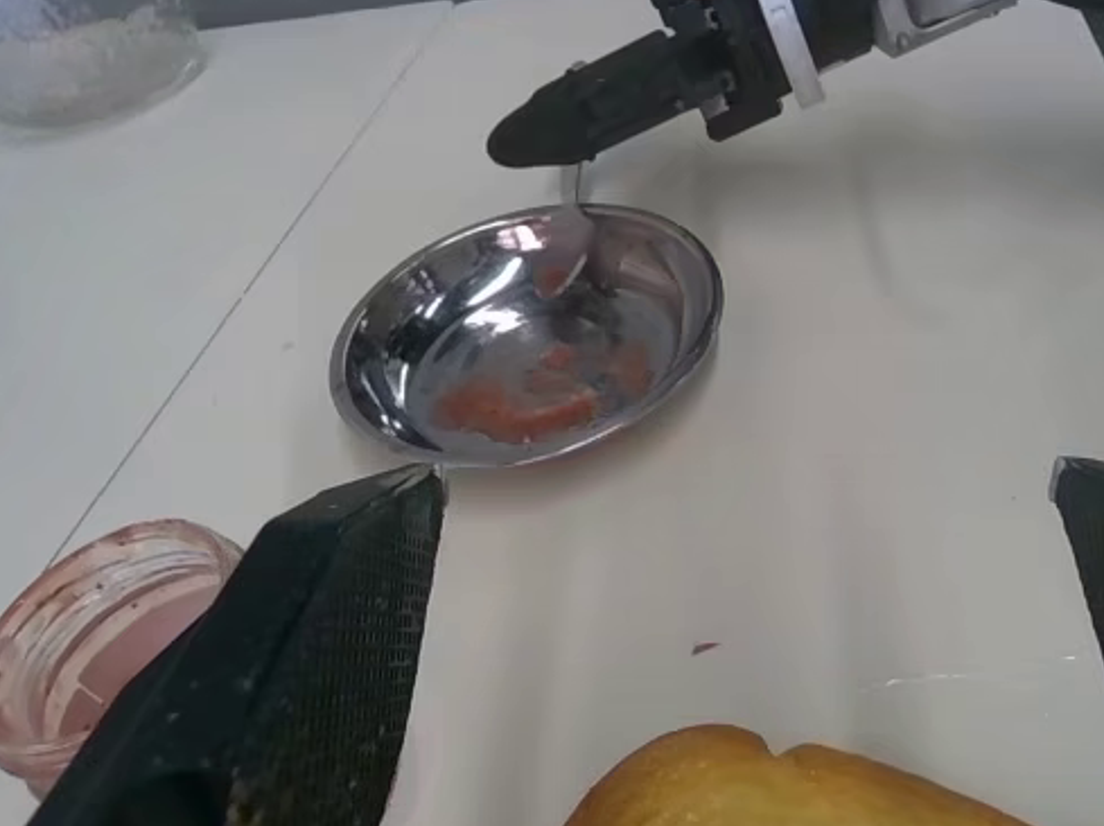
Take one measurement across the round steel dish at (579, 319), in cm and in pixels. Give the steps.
True size ≈ 13.9 cm
Edge pixels: (334, 401), (718, 273)
Size in the image = √((718 − 334)² + (401 − 273)²) = 405 px
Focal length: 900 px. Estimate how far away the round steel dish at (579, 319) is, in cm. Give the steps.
Distance from the camera = focal length × true size / size in the image = 900 × 13.9 / 405 = 30.9 cm
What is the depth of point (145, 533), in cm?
18.9
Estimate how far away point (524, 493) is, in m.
0.286
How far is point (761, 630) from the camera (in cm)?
23.8
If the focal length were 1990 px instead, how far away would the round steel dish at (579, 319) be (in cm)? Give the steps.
Distance from the camera = focal length × true size / size in the image = 1990 × 13.9 / 405 = 68.3 cm
